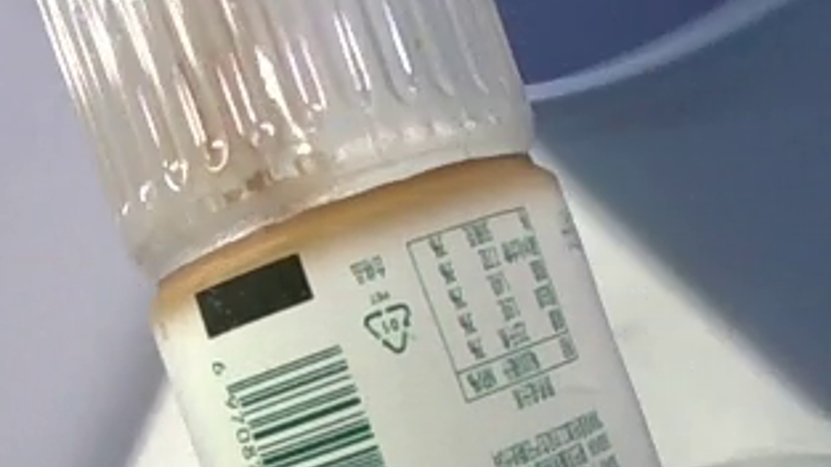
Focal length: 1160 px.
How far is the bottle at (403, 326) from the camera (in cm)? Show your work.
Real size ≈ 4.4 cm
Endpoints: (182, 406), (584, 261)
Size in the image = sqrt((584 - 182)^2 + (406 - 261)^2) = 427 px
Depth = focal length * real size / size in the image = 1160 * 4.4 / 427 = 12.0 cm
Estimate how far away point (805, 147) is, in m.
0.304
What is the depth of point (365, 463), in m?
0.111
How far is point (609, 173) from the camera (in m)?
0.345
